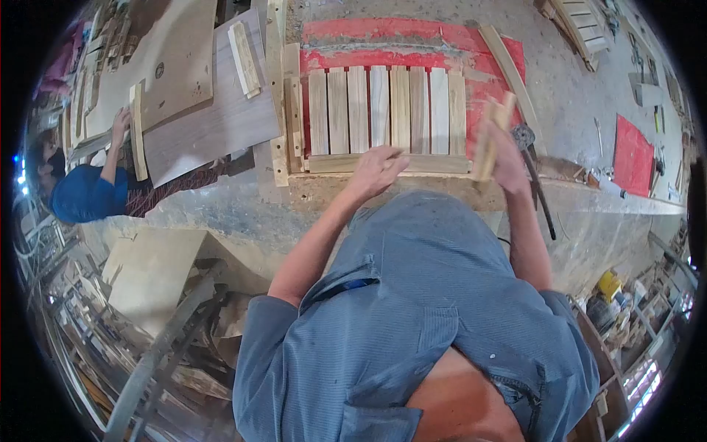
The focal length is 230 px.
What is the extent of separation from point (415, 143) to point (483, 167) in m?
0.205

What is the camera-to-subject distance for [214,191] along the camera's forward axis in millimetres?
1455

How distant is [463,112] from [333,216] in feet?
1.366

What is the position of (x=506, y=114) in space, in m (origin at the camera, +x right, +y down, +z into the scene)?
(0.265, -0.182, 0.316)

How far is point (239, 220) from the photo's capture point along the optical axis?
5.018ft

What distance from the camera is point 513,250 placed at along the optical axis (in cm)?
36.8

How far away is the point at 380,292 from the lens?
0.218m

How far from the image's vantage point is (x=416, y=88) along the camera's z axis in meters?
0.482

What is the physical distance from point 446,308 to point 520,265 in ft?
0.883

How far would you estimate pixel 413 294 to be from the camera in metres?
0.209

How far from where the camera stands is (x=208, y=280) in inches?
58.02

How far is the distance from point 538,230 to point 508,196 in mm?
91

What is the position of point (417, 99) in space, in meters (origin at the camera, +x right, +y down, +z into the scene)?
(0.143, -0.284, 0.494)

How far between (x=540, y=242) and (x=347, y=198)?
38.7 centimetres

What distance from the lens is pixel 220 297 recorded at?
5.533ft

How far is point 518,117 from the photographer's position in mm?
472

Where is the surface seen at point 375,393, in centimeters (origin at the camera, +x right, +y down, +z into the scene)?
(1.2, 13.2, 12.9)
